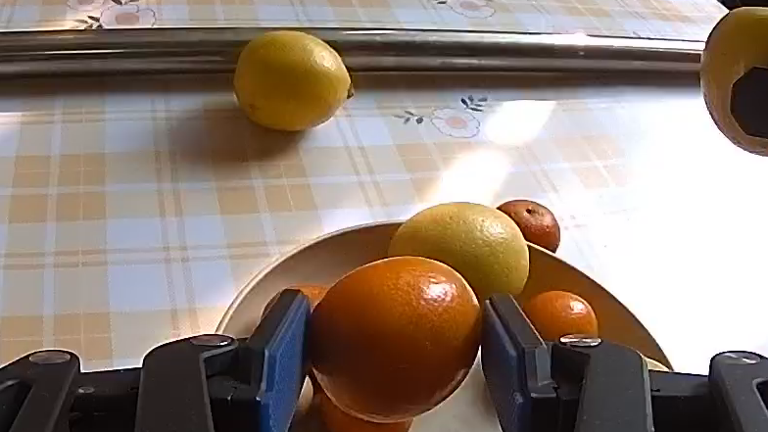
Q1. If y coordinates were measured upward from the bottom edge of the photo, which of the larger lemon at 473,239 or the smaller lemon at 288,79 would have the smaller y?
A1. the larger lemon

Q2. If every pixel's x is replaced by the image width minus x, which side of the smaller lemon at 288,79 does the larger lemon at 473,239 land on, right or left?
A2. left

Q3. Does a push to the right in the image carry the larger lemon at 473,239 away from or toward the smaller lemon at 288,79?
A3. away from

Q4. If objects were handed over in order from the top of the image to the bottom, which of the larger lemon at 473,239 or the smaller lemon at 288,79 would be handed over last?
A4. the larger lemon

